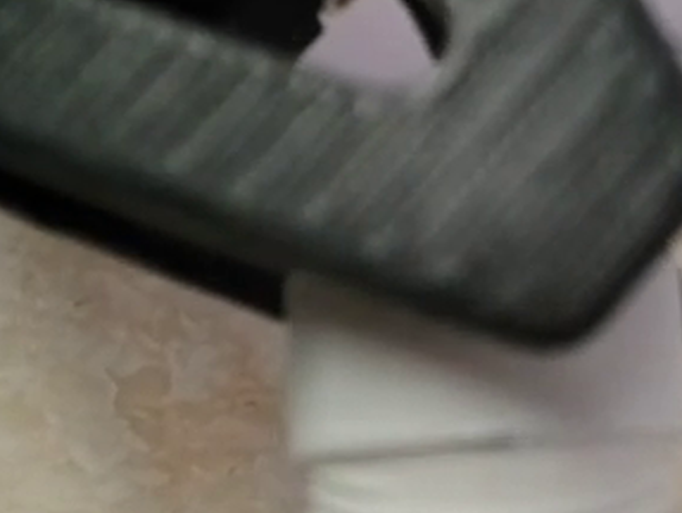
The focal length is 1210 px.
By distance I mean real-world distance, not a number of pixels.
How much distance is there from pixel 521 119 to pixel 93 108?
0.022 m

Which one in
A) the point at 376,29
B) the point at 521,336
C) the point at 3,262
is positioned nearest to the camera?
the point at 521,336

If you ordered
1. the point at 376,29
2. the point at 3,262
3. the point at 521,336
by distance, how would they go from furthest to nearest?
the point at 376,29 > the point at 3,262 > the point at 521,336

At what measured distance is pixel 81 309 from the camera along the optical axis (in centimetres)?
59.0

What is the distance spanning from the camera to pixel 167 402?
534 millimetres

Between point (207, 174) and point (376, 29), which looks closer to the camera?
point (207, 174)

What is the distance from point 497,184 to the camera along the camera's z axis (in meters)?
0.060

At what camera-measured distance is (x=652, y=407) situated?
0.241 ft

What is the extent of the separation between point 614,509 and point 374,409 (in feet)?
0.051

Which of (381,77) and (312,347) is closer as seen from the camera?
(312,347)

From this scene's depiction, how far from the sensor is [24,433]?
0.509 m

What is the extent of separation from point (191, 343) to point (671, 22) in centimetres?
46.0

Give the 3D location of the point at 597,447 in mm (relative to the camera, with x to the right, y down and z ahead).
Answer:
(15, 12, 71)

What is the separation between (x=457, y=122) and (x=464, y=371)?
0.016 m

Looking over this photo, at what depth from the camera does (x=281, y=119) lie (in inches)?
2.42

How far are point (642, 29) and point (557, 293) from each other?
0.014 meters

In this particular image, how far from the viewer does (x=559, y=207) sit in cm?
6.0

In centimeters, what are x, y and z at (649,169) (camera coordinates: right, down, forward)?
(1.5, -0.4, 5.9)

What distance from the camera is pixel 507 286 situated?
0.060 metres

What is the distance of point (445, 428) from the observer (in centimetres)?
7.0

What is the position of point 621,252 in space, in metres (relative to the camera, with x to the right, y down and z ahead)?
(0.014, 0.000, 0.059)

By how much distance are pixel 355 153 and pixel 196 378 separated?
19.54 inches
